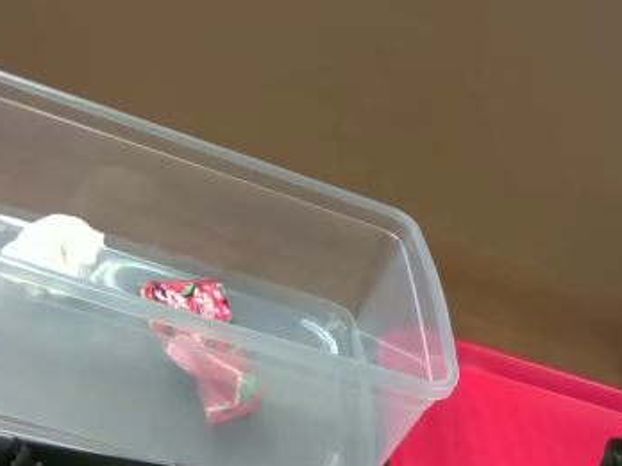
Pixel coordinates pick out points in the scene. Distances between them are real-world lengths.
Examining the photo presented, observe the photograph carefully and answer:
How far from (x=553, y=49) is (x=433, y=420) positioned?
0.376m

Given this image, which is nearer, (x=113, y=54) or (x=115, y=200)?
(x=115, y=200)

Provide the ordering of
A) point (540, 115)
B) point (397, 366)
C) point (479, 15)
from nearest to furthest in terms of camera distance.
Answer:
point (397, 366) < point (479, 15) < point (540, 115)

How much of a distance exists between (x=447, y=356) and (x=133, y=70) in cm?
43.7

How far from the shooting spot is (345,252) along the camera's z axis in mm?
407

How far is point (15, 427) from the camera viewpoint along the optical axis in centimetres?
26.8

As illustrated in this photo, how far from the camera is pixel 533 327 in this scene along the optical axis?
556 millimetres

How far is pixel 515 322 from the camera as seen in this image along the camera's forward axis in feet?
1.803

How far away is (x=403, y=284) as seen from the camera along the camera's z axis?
343mm

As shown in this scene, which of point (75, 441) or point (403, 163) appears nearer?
point (75, 441)

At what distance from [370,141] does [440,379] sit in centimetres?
38.2

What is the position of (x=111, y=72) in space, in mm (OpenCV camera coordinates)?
(-191, -154, 566)

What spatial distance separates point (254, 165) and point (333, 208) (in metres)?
0.059

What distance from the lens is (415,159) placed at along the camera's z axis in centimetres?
60.5

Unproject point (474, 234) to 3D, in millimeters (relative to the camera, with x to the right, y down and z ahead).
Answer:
(182, 2, 645)

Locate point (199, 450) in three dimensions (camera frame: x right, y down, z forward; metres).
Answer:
(-0.053, 0.103, 0.270)

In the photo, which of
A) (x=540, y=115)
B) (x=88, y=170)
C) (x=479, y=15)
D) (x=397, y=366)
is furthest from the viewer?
(x=540, y=115)

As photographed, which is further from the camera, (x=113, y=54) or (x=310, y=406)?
(x=113, y=54)

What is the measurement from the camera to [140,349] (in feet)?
0.780

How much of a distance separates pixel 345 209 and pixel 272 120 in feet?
0.748

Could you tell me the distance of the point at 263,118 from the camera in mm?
586

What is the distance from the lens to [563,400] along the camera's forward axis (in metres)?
0.450

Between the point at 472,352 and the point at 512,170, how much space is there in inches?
9.56
